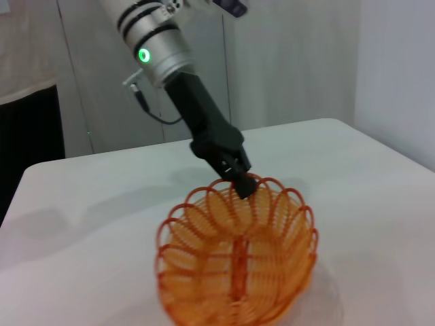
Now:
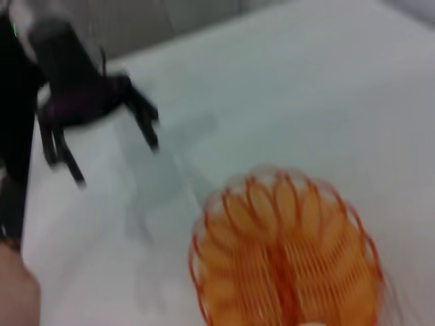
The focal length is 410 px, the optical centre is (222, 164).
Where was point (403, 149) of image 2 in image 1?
[388, 257]
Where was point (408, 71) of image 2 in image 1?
[392, 187]
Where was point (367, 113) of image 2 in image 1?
[352, 218]
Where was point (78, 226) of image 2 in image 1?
[33, 296]
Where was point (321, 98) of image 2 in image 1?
[307, 200]
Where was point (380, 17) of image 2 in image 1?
[364, 140]
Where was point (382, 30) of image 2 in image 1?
[366, 150]
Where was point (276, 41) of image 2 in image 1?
[267, 147]
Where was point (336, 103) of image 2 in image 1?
[321, 206]
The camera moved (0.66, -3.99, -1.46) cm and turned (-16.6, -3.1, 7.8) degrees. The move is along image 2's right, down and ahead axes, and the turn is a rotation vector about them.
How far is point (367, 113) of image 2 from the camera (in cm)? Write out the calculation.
In image 1: (352, 218)
Lens distortion: small
With the camera's turn undone = (352, 218) rotated by (16.6, 3.1, -7.8) degrees = (377, 78)
Parallax in y = 78 − 113 = -35 px
Pixels from centre = 78 − 164 = -86 px
Depth = (focal length × move down − pixels from centre × move ahead) ÷ parallax = (410 × (-3.99) − (-86) × (-1.46)) ÷ (-35) = (-1635.9 − 125.56) ÷ (-35) = -1761.46 ÷ (-35) = 50.3 cm
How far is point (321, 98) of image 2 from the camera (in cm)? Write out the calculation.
In image 1: (307, 200)
Lens distortion: small
With the camera's turn undone = (307, 200) rotated by (16.6, 3.1, -7.8) degrees = (329, 66)
Parallax in y = 66 − 98 = -32 px
Pixels from centre = 66 − 164 = -98 px
Depth = (focal length × move down − pixels from centre × move ahead) ÷ parallax = (410 × (-3.99) − (-98) × (-1.46)) ÷ (-32) = (-1635.9 − 143.08) ÷ (-32) = -1778.98 ÷ (-32) = 55.6 cm
